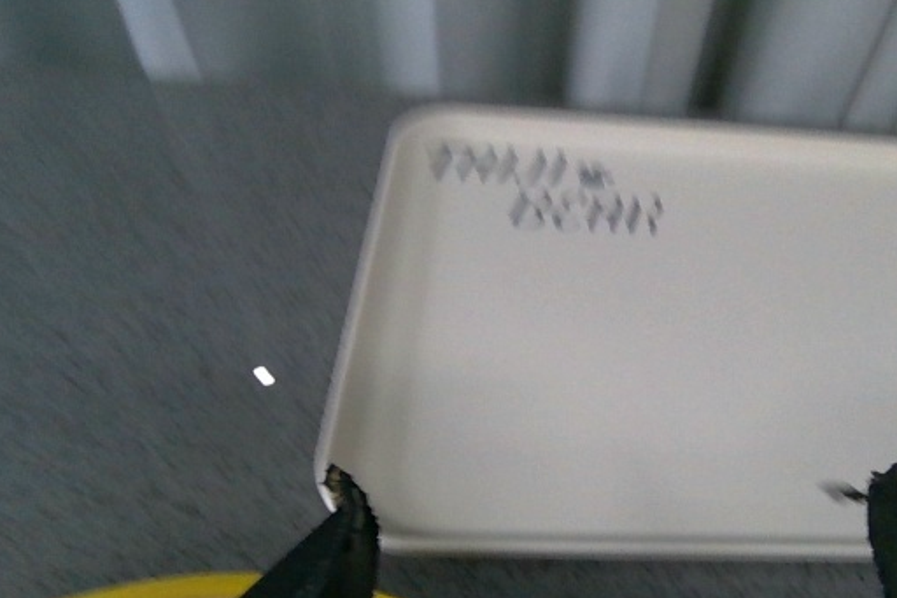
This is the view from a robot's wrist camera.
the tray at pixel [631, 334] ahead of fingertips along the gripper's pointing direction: 8.1 inches
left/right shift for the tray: 1.2 inches to the right
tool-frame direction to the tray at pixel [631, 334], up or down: down
